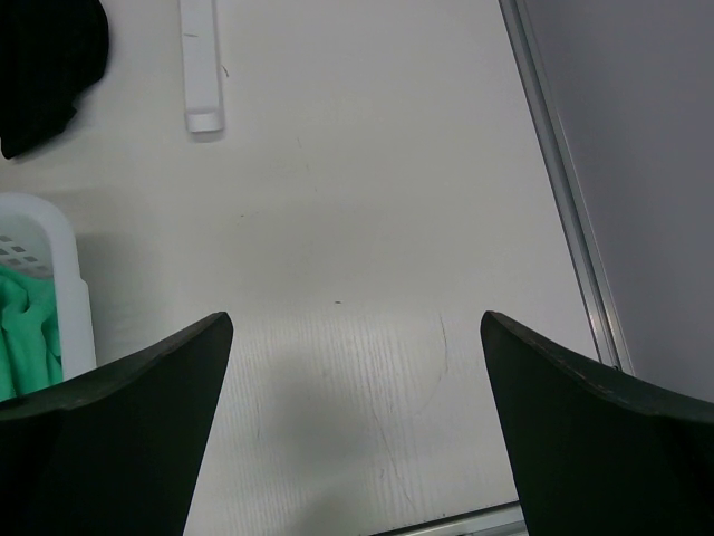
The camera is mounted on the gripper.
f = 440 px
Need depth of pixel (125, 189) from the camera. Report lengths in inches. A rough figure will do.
Somewhere near 15 inches.
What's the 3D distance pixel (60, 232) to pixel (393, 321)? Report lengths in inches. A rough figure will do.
It's about 10 inches.
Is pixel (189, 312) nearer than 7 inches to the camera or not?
No.
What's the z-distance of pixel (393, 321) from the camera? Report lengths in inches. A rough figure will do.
I'd estimate 15 inches.
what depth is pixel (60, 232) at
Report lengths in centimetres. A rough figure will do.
Approximately 26 centimetres.
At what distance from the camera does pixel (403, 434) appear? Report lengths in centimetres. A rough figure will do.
Somewhere near 35 centimetres.
